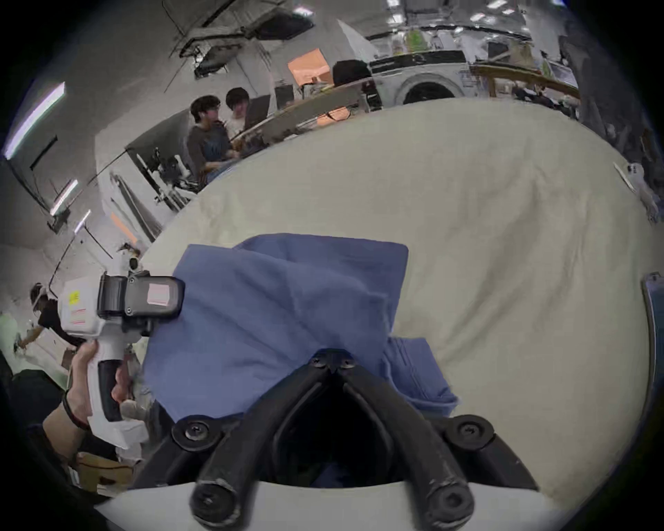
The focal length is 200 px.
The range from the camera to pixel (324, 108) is 94.6 centimetres.
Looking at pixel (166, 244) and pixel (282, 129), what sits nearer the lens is pixel (166, 244).
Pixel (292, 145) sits 68.0 centimetres from the camera.
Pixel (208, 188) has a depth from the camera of 90.3 centimetres.
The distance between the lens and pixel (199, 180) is 135.2 centimetres.
